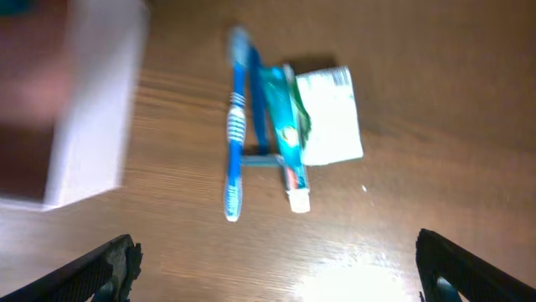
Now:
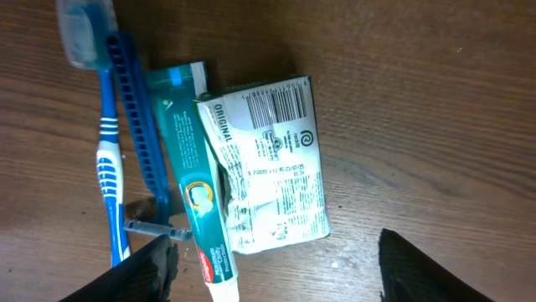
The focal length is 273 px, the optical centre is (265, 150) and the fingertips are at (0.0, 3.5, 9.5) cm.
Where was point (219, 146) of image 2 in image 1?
[305, 99]
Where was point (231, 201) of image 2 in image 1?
[310, 131]
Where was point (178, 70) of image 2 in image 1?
[276, 69]
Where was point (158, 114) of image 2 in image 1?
[267, 92]
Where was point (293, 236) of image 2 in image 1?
[342, 152]
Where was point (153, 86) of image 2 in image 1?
[265, 77]
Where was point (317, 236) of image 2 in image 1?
[356, 156]
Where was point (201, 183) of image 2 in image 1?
[289, 126]
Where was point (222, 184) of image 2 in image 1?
[301, 127]
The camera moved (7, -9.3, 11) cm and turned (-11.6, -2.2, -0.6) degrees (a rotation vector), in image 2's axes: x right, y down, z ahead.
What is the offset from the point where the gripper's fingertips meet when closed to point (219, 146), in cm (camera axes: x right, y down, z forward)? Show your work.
Same point in image 1: (305, 99)
Lens distortion: small
Without the rotation = (305, 99) rotated by (11.6, 2.2, 0.6) degrees = (319, 39)
Parallax in y = 39 − 146 = -107 px
Pixels from centre = 39 − 150 = -111 px
Depth = (focal length × move down − pixels from centre × move ahead) ÷ parallax = (273 × (-9.3) − (-111) × 11) ÷ (-107) = (-2538.9 − (-1221)) ÷ (-107) = -1317.9 ÷ (-107) = 12.3 cm
Right of the camera = (x − centre x) × depth ÷ focal length = (219 − 265) × 12.3 ÷ 273 = -2.1 cm
Down from the camera = (y − centre y) × depth ÷ focal length = (146 − 150) × 12.3 ÷ 273 = -0.2 cm
From the fingertips = (right, down, depth) − fingertips = (-2.1, -0.2, 12.3) − (0.0, 3.5, 9.5) = (-2.1, -3.7, 2.8) cm
If I closed now, would that point be between the fingertips? no
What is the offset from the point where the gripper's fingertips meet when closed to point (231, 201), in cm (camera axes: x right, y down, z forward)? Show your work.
Same point in image 1: (310, 131)
Lens distortion: small
Without the rotation = (310, 131) rotated by (11.6, 2.2, 0.6) degrees = (323, 74)
Parallax in y = 74 − 201 = -127 px
Pixels from centre = 74 − 150 = -76 px
Depth = (focal length × move down − pixels from centre × move ahead) ÷ parallax = (273 × (-9.3) − (-76) × 11) ÷ (-127) = (-2538.9 − (-836)) ÷ (-127) = -1702.9 ÷ (-127) = 13.4 cm
Right of the camera = (x − centre x) × depth ÷ focal length = (231 − 265) × 13.4 ÷ 273 = -1.7 cm
Down from the camera = (y − centre y) × depth ÷ focal length = (201 − 150) × 13.4 ÷ 273 = 2.5 cm
From the fingertips = (right, down, depth) − fingertips = (-1.7, 2.5, 13.4) − (0.0, 3.5, 9.5) = (-1.7, -1.0, 3.9) cm
If I closed now, would that point be between the fingertips? no
